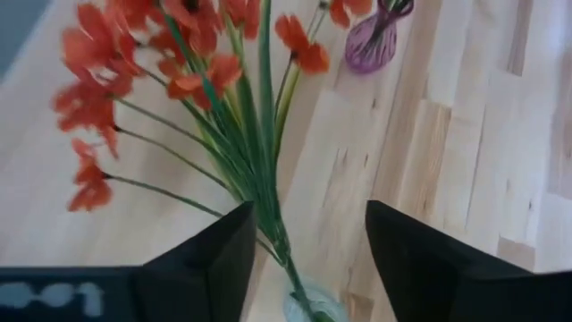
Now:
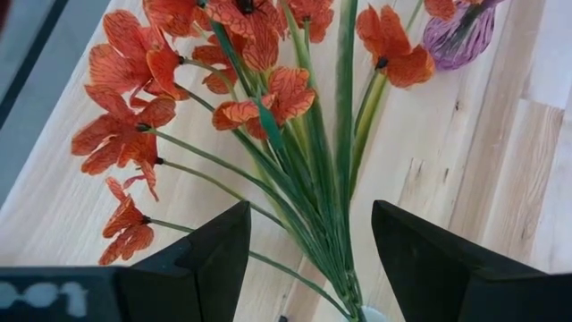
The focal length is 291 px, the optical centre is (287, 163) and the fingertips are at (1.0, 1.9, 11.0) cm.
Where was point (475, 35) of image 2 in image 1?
[383, 45]
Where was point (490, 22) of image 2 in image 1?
[393, 36]
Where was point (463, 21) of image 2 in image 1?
[373, 34]
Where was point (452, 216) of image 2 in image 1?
[372, 191]
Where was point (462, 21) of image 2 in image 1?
[373, 34]
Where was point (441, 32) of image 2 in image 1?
[357, 42]
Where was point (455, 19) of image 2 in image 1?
[367, 32]
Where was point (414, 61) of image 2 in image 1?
[314, 54]
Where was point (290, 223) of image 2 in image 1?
[230, 182]
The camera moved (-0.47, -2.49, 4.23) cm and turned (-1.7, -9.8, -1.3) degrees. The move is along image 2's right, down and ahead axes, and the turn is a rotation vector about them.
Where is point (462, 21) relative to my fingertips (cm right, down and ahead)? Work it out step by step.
Same point in image 1: (373, 34)
Lens distortion: small, but the parallax is too slight for a reliable depth
Depth ≈ 25.9 cm
Right of the camera ≈ 15.8 cm
Down from the camera ≈ -12.9 cm
Offset = (right, down, depth) − fingertips = (15.8, -12.9, 25.9) − (1.0, 1.9, 11.0) = (14.8, -14.8, 14.9) cm
Between the fingers? no
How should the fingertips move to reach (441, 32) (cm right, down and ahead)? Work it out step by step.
Same point in image 1: (357, 42)
Lens distortion: small
With the camera's turn undone = (357, 42) rotated by (1.7, 9.8, 1.3) degrees = (417, 26)
Disparity in x = 417 − 441 = -24 px
Pixels from centre = 417 − 287 = 130 px
Depth = (focal length × move right − pixels from centre × move ahead) / disparity = (291 × (-0.47) − 130 × 4.23) / (-24) = (-136.77 − 549.9) / (-24) = -686.67 / (-24) = 28.6 cm
Right of the camera ≈ 15.3 cm
Down from the camera ≈ -13.1 cm
Offset = (right, down, depth) − fingertips = (15.3, -13.1, 28.6) − (1.0, 1.9, 11.0) = (14.3, -15.0, 17.6) cm
Between the fingers? no
